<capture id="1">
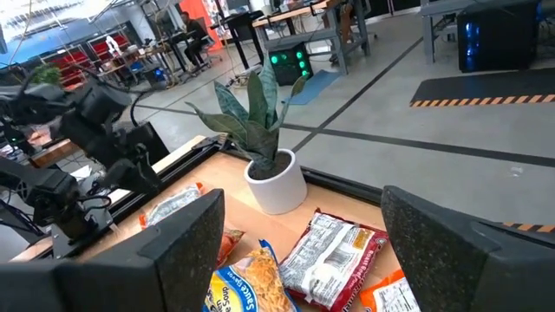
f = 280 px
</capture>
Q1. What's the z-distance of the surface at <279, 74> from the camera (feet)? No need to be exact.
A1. 12 feet

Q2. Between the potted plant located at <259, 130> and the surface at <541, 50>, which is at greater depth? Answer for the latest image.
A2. the surface at <541, 50>

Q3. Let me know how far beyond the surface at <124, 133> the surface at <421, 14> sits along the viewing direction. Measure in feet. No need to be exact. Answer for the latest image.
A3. 7 feet

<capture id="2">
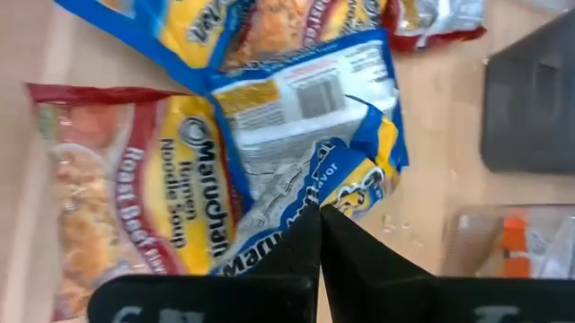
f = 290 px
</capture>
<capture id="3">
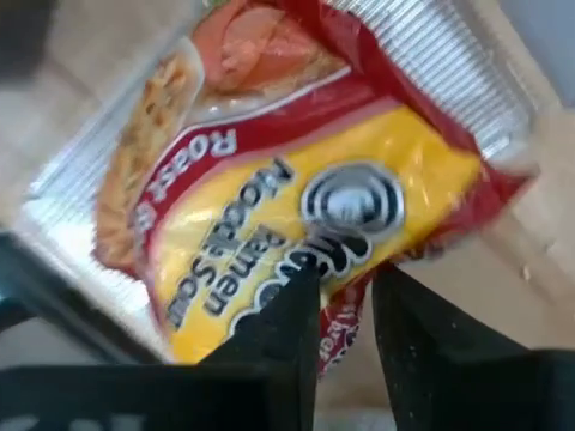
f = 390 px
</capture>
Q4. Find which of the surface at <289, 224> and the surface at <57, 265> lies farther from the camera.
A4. the surface at <57, 265>

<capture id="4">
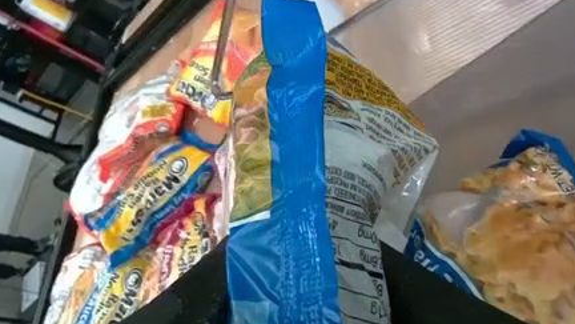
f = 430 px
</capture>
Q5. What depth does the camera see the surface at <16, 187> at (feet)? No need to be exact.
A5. 14 feet

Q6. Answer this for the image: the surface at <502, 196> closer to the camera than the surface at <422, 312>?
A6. no

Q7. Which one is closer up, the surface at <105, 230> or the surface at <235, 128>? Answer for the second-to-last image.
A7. the surface at <235, 128>

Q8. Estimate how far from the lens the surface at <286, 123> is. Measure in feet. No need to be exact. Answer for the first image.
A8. 10 feet

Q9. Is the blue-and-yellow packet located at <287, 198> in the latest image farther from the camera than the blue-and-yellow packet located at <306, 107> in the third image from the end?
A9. no

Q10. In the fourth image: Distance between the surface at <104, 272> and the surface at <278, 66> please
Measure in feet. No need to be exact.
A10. 1 foot

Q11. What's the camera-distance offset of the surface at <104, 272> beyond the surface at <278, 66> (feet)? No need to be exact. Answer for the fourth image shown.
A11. 1 foot

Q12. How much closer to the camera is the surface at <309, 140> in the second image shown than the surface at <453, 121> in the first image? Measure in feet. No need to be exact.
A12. 6 feet

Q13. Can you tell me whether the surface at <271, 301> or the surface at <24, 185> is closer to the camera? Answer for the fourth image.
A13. the surface at <271, 301>

